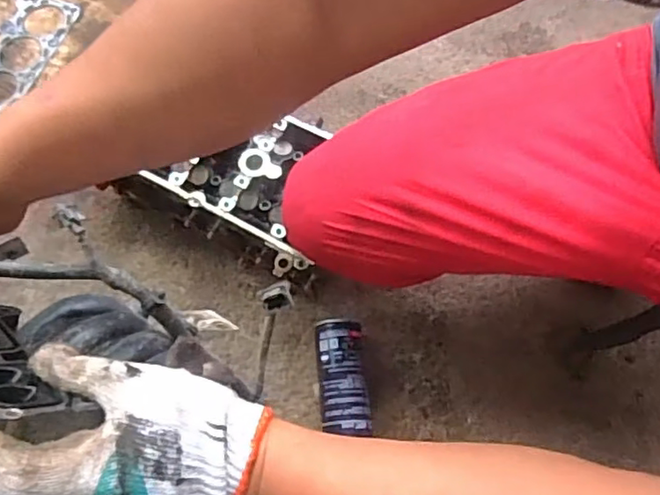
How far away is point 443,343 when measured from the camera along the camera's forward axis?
786 millimetres

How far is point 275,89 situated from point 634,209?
296mm

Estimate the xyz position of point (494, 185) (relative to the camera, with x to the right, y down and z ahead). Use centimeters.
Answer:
(13.5, -5.2, 49.6)

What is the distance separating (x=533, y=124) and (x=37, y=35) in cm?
86.8

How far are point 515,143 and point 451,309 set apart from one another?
0.345 metres

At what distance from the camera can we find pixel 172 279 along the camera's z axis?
2.688 ft

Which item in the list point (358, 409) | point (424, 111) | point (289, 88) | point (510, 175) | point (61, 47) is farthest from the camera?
point (61, 47)

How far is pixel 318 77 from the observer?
0.312m

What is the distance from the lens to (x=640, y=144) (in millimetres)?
477

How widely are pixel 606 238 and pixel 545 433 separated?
0.389 meters

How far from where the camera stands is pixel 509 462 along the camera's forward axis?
0.319m

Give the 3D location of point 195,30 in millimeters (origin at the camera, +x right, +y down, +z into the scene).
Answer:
(-65, -105, 277)

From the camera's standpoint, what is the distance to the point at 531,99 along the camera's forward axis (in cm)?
52.1

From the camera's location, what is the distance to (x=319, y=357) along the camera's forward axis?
72.6 centimetres

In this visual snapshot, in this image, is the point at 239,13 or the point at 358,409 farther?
the point at 358,409

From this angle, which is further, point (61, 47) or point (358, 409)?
point (61, 47)

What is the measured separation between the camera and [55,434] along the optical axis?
0.302 meters

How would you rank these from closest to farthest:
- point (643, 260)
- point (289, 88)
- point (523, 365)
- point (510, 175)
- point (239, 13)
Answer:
point (239, 13)
point (289, 88)
point (643, 260)
point (510, 175)
point (523, 365)

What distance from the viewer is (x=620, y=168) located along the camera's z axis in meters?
0.470

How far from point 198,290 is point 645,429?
1.946 ft

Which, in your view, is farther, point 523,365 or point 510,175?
point 523,365

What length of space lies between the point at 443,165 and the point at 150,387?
31.8cm

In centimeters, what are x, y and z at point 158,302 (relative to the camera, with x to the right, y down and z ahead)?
(-14.7, 4.6, 50.4)
